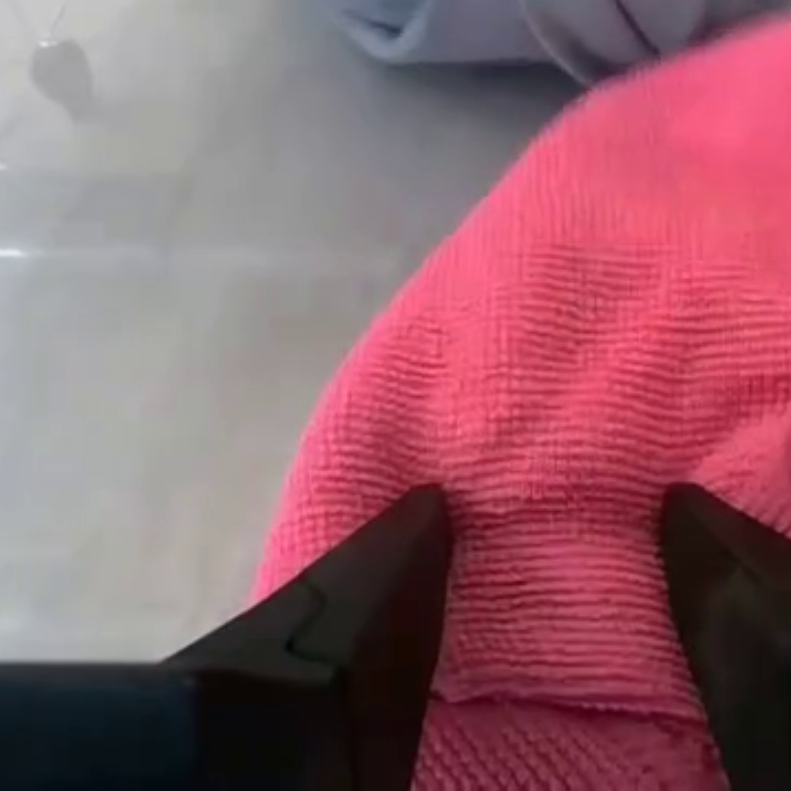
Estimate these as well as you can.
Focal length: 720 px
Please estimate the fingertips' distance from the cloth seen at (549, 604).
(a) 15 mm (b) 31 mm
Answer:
(a)
